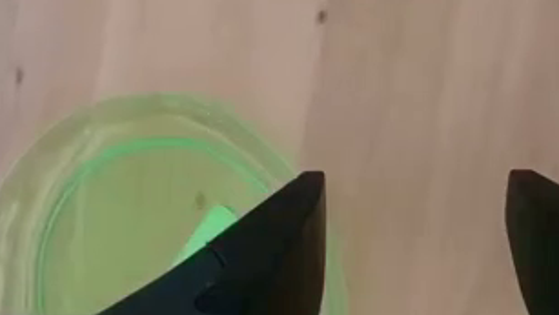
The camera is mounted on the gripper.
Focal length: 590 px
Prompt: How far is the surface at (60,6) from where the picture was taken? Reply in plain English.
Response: The z-distance from the camera to the surface at (60,6) is 25.4 cm.

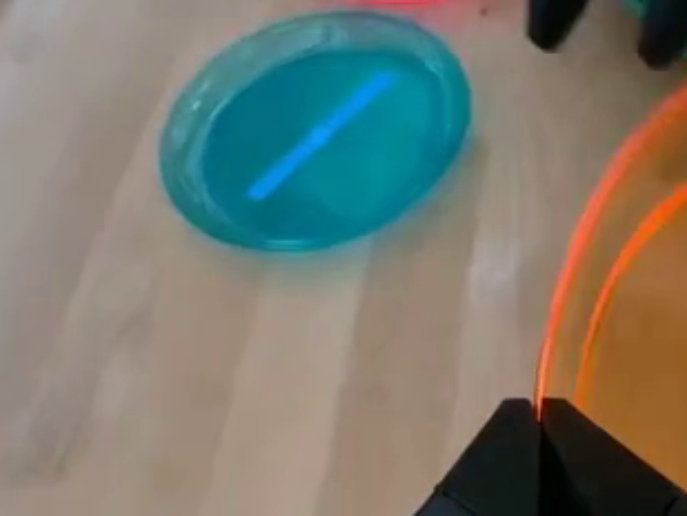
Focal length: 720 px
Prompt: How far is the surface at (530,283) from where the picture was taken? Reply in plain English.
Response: The z-distance from the camera to the surface at (530,283) is 30.1 cm.

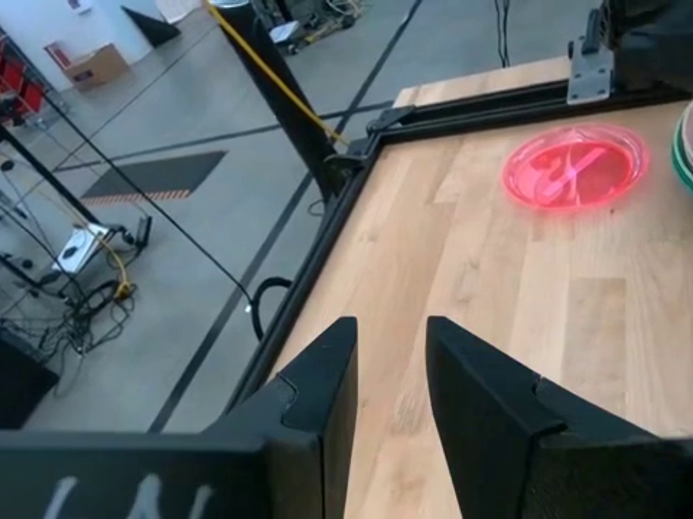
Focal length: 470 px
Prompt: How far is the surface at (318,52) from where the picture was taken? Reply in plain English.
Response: The z-distance from the camera to the surface at (318,52) is 448.2 cm.

